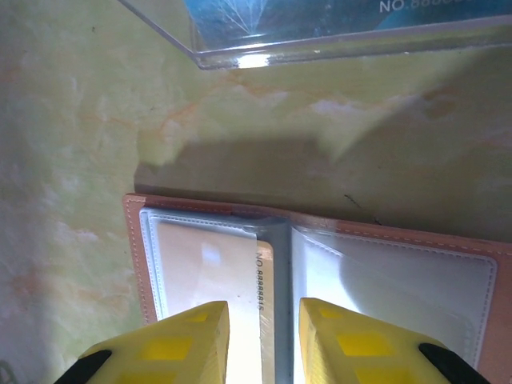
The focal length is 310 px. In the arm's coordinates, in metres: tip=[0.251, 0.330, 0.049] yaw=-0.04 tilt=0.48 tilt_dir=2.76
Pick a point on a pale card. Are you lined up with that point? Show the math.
Pale card: pixel (209, 267)
Where the gripper would land: (292, 276)
Offset right in the image ≈ -0.034 m
Offset up in the image ≈ -0.002 m
Image right, in the arm's axes = (cos(yaw), sin(yaw)) = (cos(-0.04), sin(-0.04)) = (0.999, -0.040)
Image up, in the arm's axes = (-sin(yaw), cos(yaw)) = (0.040, 0.999)
Move = offset right · image right + offset up · image up = -0.034 · (0.999, -0.040) + (-0.002) · (0.040, 0.999) = (-0.034, -0.001) m
Target = tip + move = (0.251, 0.330) + (-0.034, -0.001) = (0.217, 0.329) m
Distance to move = √((-0.034)² + (-0.001)²) = 0.034 m
Lined up (within 0.02 m)? 0.034 ≥ 0.02, so no
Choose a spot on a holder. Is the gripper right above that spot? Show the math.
Holder: pixel (400, 264)
Where the gripper would land: (292, 276)
Offset right in the image ≈ 0.036 m
Offset up in the image ≈ 0.012 m
Image right, in the arm's axes = (cos(yaw), sin(yaw)) = (cos(-0.04), sin(-0.04)) = (0.999, -0.040)
Image up, in the arm's axes = (-sin(yaw), cos(yaw)) = (0.040, 0.999)
Move = offset right · image right + offset up · image up = 0.036 · (0.999, -0.040) + 0.012 · (0.040, 0.999) = (0.036, 0.011) m
Target = tip + move = (0.251, 0.330) + (0.036, 0.011) = (0.287, 0.341) m
Distance to move = √(0.036² + 0.011²) = 0.038 m
Lined up (within 0.02 m)? 0.038 ≥ 0.02, so no
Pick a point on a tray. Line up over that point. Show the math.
Tray: pixel (320, 47)
Where the gripper would land: (292, 276)
Offset right in the image ≈ 0.007 m
Offset up in the image ≈ 0.077 m
Image right, in the arm's axes = (cos(yaw), sin(yaw)) = (cos(-0.04), sin(-0.04)) = (0.999, -0.040)
Image up, in the arm's axes = (-sin(yaw), cos(yaw)) = (0.040, 0.999)
Move = offset right · image right + offset up · image up = 0.007 · (0.999, -0.040) + 0.077 · (0.040, 0.999) = (0.010, 0.077) m
Target = tip + move = (0.251, 0.330) + (0.010, 0.077) = (0.261, 0.407) m
Distance to move = √(0.010² + 0.077²) = 0.078 m
Lined up already (within 0.02 m)? 0.078 ≥ 0.02, so no
